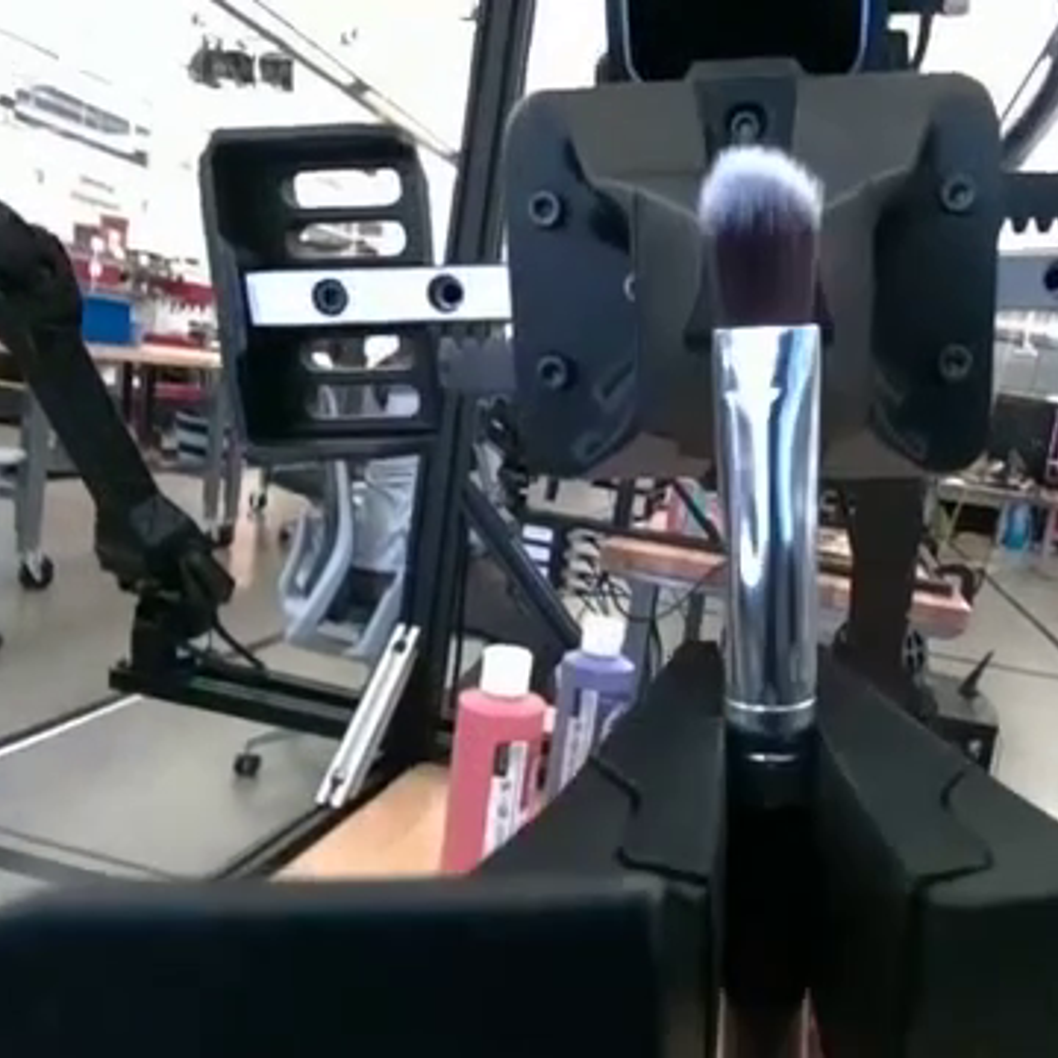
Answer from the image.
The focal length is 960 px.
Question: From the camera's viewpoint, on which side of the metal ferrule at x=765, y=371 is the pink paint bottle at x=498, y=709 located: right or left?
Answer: left

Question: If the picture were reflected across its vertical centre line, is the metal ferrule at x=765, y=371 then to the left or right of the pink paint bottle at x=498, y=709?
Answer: left

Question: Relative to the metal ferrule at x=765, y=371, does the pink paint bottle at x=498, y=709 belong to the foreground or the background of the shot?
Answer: the background

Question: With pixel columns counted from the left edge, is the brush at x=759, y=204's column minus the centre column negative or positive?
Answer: positive

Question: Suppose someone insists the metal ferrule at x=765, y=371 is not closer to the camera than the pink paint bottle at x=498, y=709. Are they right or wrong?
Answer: wrong

